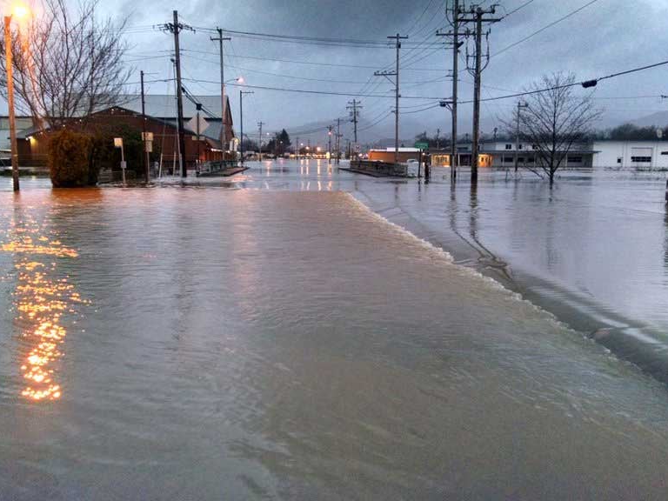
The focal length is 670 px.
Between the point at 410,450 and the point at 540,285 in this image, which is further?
the point at 540,285

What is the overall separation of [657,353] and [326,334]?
10.1 feet

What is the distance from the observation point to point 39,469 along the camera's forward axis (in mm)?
3707

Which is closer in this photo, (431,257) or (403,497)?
(403,497)

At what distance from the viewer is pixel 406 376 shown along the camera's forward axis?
5271 millimetres

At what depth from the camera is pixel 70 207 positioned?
70.6 feet

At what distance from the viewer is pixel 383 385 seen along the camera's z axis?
5.05 metres

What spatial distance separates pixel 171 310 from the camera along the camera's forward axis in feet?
24.4

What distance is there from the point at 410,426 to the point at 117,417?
1899 mm

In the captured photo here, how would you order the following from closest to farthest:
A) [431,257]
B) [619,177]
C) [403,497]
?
[403,497]
[431,257]
[619,177]

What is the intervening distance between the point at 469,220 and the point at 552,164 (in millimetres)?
30671

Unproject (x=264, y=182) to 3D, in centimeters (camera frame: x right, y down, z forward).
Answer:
(-428, -424, 4169)

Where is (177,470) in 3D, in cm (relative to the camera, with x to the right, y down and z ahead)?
(-85, 120, 366)

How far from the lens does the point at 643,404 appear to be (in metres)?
4.76

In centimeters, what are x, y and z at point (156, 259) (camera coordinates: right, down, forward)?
(-286, 15, 1094)

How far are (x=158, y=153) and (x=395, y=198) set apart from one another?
145ft

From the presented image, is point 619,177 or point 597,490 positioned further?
point 619,177

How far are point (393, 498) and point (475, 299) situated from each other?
5.05 meters

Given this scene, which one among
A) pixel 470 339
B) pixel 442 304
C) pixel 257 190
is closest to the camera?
pixel 470 339

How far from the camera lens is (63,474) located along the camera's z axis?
365 cm

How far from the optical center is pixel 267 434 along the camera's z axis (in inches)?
164

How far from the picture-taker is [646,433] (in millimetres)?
4217

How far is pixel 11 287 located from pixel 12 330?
2335 millimetres
